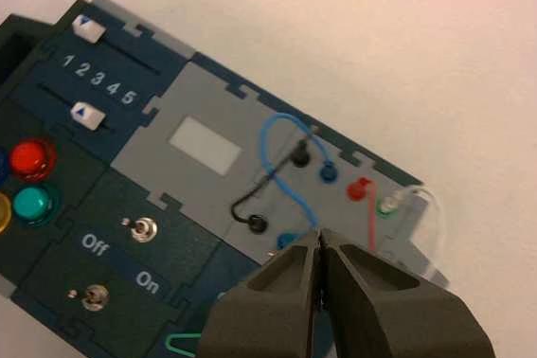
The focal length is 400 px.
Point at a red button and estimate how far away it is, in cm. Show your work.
Location: (32, 155)
Edge pixels: (32, 139), (32, 181)
Span in the image = 181 - 139 = 42 px
Real span ≈ 3.0 cm
Distance from the camera = focal length · real span / span in the image = 400 · 3.0 / 42 = 28.6 cm
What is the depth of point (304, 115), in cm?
29.8
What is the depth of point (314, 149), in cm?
29.0
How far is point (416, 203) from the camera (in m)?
0.280
